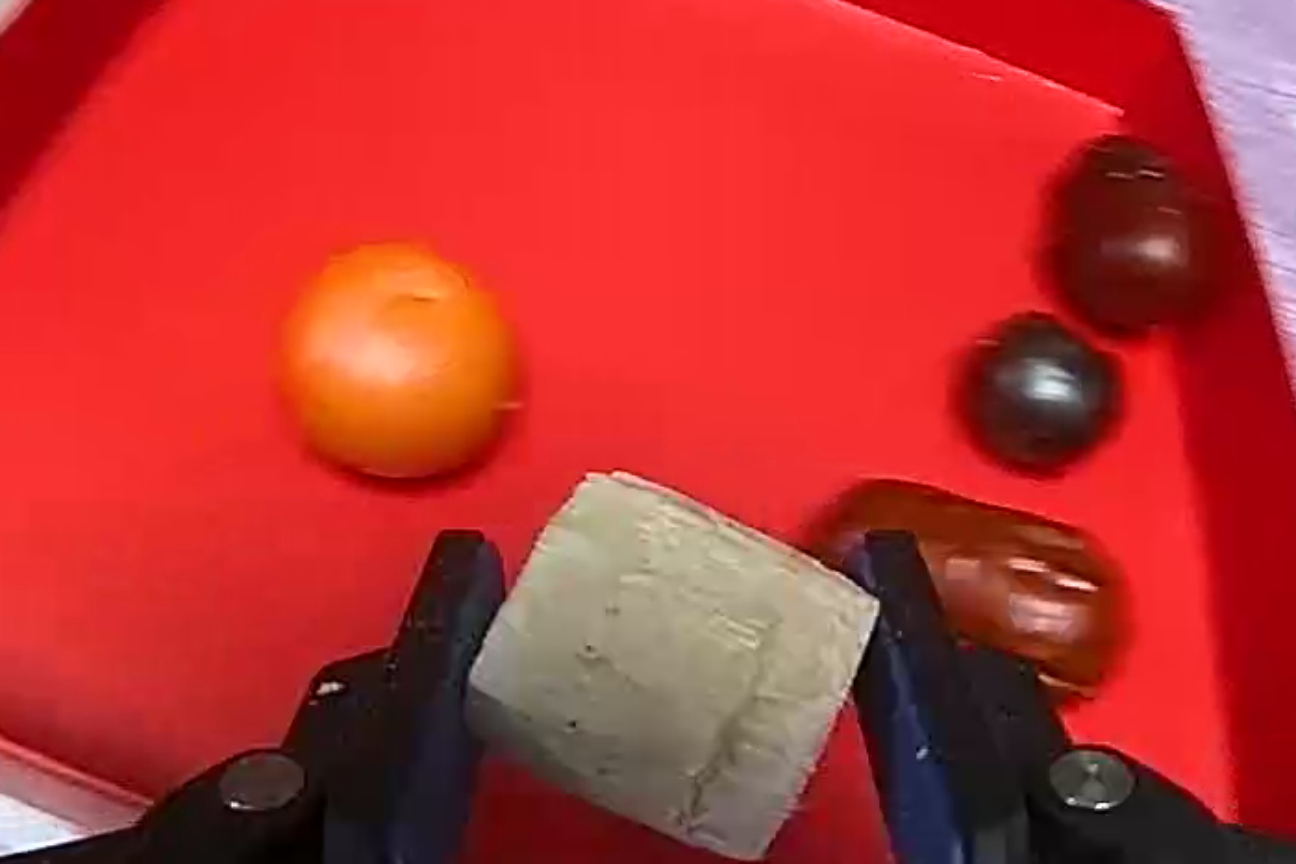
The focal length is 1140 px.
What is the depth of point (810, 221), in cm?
22.6
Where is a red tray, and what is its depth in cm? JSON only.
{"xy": [735, 115], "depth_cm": 24.1}
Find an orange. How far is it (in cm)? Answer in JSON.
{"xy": [397, 357], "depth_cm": 15.0}
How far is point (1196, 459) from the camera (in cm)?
20.9
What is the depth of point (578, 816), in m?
0.14
